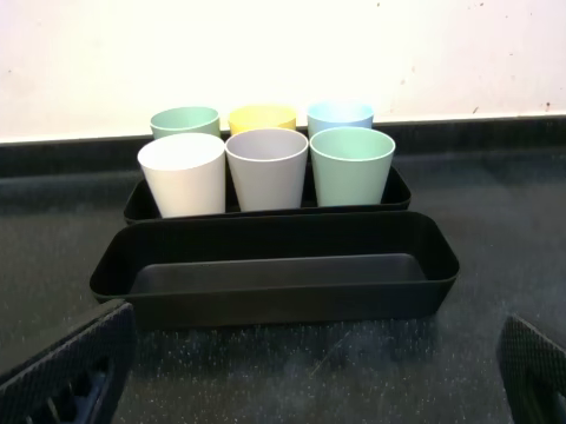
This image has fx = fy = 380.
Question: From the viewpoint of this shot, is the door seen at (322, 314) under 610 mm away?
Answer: no door visible

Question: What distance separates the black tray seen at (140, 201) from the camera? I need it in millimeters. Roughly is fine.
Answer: 387

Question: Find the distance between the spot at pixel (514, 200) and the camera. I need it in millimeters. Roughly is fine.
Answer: 425

